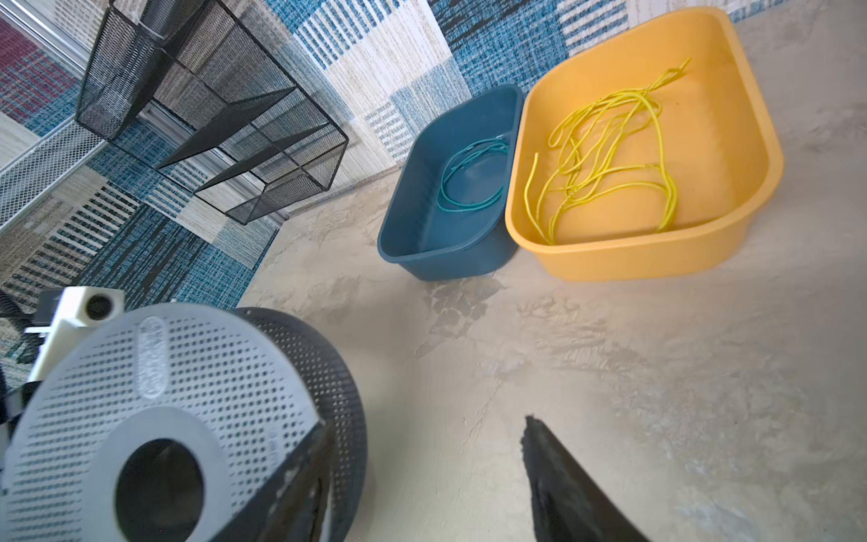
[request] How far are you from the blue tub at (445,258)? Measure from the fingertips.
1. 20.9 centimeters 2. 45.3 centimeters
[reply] 1. 20.9 centimeters
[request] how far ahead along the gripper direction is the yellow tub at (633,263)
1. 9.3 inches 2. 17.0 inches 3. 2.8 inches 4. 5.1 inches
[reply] 4. 5.1 inches
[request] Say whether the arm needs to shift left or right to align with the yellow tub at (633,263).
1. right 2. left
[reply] 1. right
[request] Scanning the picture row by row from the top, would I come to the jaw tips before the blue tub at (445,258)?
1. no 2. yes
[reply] 1. no
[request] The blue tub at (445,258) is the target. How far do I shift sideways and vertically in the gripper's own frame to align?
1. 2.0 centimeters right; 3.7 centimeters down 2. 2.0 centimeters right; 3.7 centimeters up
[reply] 1. 2.0 centimeters right; 3.7 centimeters down
